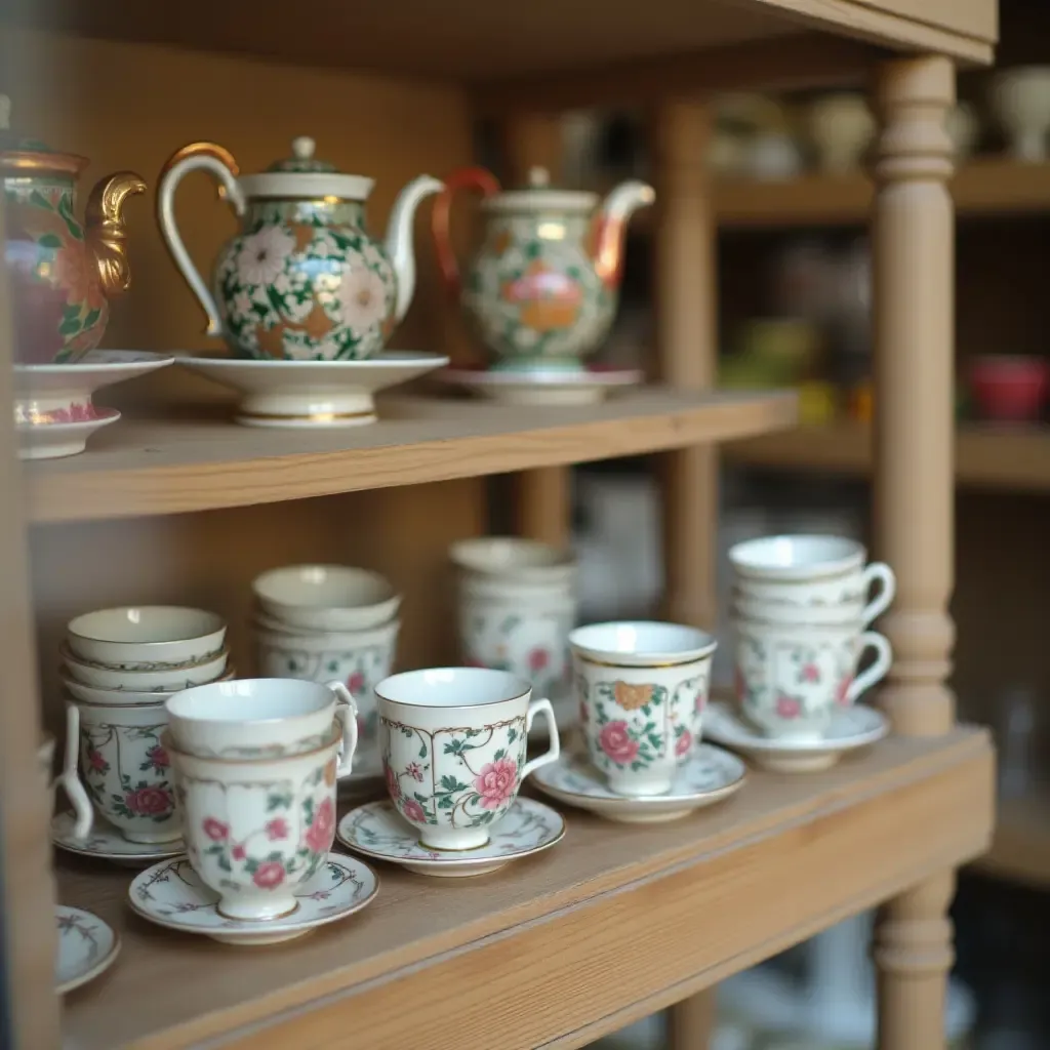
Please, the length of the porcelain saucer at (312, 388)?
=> approx. 0.14 meters
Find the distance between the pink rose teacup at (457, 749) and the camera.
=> approx. 1.19 meters
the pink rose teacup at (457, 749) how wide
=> approx. 0.10 meters
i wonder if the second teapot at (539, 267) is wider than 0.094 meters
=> yes
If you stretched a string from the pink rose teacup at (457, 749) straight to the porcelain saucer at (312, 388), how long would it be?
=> approx. 0.22 meters
